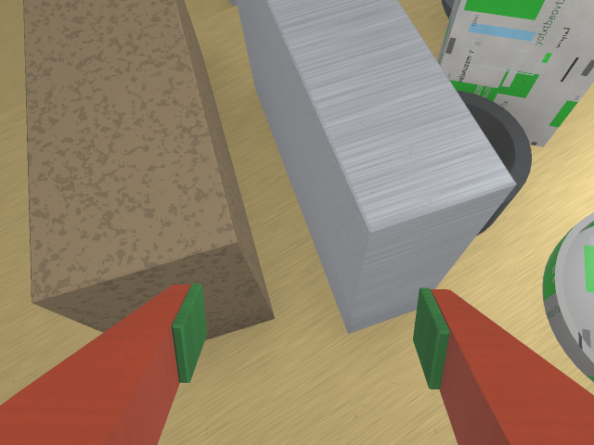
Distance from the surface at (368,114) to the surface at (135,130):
4.2 inches
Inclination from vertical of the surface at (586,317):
90°
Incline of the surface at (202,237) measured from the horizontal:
0°
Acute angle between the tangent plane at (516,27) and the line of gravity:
0°
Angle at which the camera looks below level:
65°
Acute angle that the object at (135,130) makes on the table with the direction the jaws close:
72°
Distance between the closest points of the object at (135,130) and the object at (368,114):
1.4 inches
